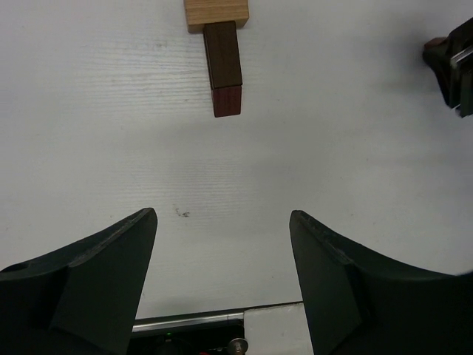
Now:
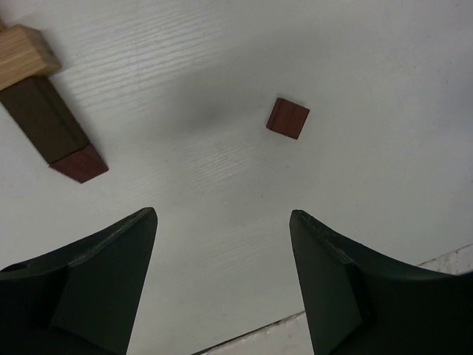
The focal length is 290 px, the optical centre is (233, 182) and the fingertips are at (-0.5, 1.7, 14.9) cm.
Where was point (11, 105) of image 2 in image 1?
[212, 35]
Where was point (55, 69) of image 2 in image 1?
[243, 24]
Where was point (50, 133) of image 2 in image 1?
[228, 65]
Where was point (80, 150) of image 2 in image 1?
[240, 85]
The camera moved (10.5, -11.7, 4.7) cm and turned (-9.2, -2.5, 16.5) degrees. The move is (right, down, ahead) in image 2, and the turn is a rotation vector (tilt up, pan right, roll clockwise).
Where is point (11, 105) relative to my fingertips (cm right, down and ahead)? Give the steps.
Match in image 1: (212, 35)
Lens distortion: small
Without the rotation = (212, 35) rotated by (9.2, 2.5, -16.5) degrees = (171, -16)
Shift in x = 171 - 11 = 160 px
Pixels from centre = 171 - 233 = -62 px
Depth = (focal length × move right - pixels from centre × move ahead) / shift = (290 × 10.5 - (-62) × 4.7) / 160 = (3045 - (-291.4)) / 160 = 3336.4 / 160 = 20.9 cm
Right of the camera ≈ -16.3 cm
Down from the camera ≈ -5.6 cm
Offset = (right, down, depth) - fingertips = (-16.3, -5.6, 20.9) - (-0.5, 1.7, 14.9) = (-15.8, -7.3, 6.0) cm
Between the fingers? no
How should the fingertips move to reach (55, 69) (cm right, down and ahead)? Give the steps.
Match in image 1: (243, 24)
Lens distortion: small
Without the rotation = (243, 24) rotated by (9.2, 2.5, -16.5) degrees = (200, -40)
Shift in x = 200 - 55 = 145 px
Pixels from centre = 200 - 233 = -33 px
Depth = (focal length × move right - pixels from centre × move ahead) / shift = (290 × 10.5 - (-33) × 4.7) / 145 = (3045 - (-155.1)) / 145 = 3200.1 / 145 = 22.1 cm
Right of the camera ≈ -13.8 cm
Down from the camera ≈ -8.8 cm
Offset = (right, down, depth) - fingertips = (-13.8, -8.8, 22.1) - (-0.5, 1.7, 14.9) = (-13.3, -10.5, 7.2) cm
Between the fingers? no
